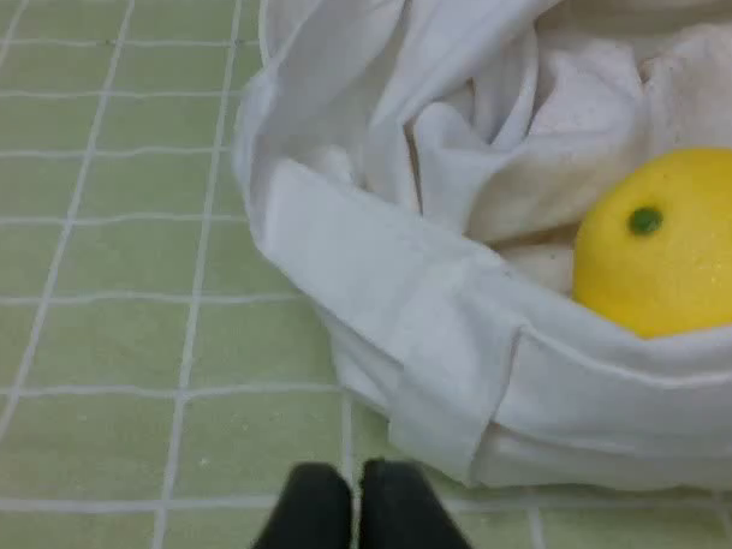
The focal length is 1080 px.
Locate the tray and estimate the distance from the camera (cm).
tray not visible
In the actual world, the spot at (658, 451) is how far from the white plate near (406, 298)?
can't see any white plate
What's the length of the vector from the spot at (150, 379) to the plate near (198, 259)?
not in the image
What is the true 3D distance from the spot at (548, 521) to the spot at (404, 120)?
about 10.9 cm
